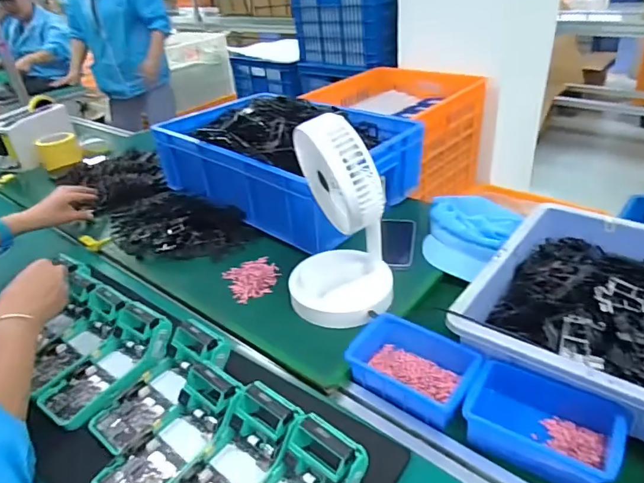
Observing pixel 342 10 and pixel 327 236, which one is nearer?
pixel 327 236

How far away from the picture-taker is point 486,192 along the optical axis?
1750 millimetres

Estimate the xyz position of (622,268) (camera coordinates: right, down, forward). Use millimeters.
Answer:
(439, 39, 675)

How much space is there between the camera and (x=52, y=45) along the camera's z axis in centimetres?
225.4

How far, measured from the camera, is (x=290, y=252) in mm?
838

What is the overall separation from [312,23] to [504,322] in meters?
1.526

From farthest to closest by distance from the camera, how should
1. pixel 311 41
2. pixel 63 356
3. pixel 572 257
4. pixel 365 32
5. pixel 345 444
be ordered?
pixel 311 41 → pixel 365 32 → pixel 572 257 → pixel 63 356 → pixel 345 444

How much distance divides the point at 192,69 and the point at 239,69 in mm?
583

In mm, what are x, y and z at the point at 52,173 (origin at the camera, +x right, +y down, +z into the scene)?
(-704, -178, 1212)

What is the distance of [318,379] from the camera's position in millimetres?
597

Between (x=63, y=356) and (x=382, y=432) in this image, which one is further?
(x=63, y=356)

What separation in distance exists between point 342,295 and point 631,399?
370 millimetres

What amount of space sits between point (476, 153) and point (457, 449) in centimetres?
132.2

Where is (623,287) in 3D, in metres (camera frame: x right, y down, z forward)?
(0.393, 0.060, 0.603)

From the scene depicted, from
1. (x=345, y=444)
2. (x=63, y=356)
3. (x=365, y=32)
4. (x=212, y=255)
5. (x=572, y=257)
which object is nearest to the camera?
(x=345, y=444)

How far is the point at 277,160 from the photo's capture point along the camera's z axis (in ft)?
2.694

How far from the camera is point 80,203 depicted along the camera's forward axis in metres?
1.021

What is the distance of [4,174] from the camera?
1.191m

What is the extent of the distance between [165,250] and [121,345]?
0.241 metres

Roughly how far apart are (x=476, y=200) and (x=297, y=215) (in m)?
0.348

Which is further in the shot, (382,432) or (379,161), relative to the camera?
(379,161)

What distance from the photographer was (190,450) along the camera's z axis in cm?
51.2

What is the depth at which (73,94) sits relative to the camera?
6.640 ft
